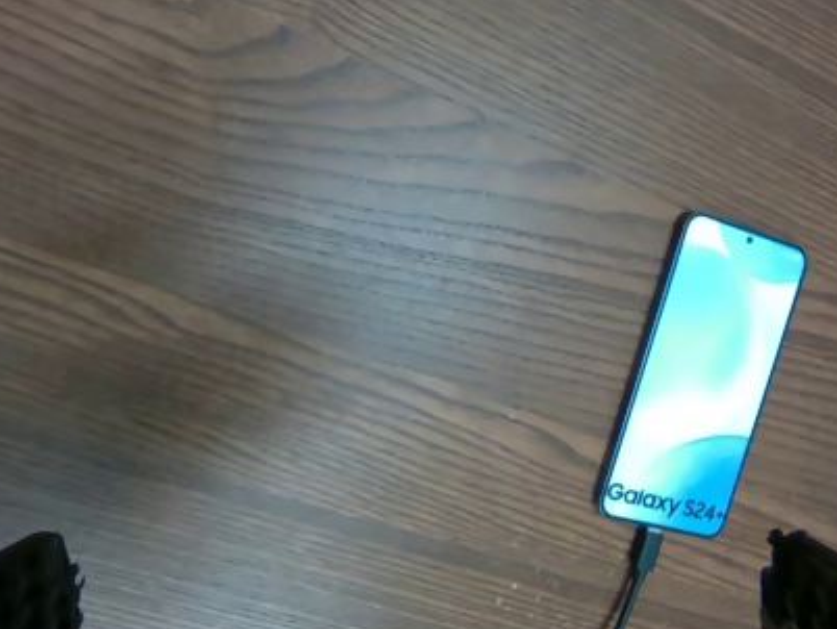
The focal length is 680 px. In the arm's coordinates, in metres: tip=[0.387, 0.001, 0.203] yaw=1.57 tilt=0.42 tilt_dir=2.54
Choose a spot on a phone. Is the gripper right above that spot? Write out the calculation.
Phone: pixel (736, 273)
Going straight down, the gripper lands at: (281, 359)
Gap right in the picture ≈ 0.222 m
Gap up in the picture ≈ 0.037 m
Picture right, in the arm's axes = (cos(yaw), sin(yaw)) = (cos(1.57), sin(1.57)) = (0.001, 1.000)
Picture up, in the arm's axes = (-sin(yaw), cos(yaw)) = (-1.000, 0.001)
Move = gap right × picture right + gap up × picture up = 0.222 × (0.001, 1.000) + 0.037 × (-1.000, 0.001) = (-0.037, 0.222) m
New position = tip + move = (0.387, 0.001) + (-0.037, 0.222) = (0.350, 0.223) m
Length of the move = √((-0.037)² + 0.222²) = 0.225 m
Lined up (within 0.02 m)? 0.225 ≥ 0.02, so no
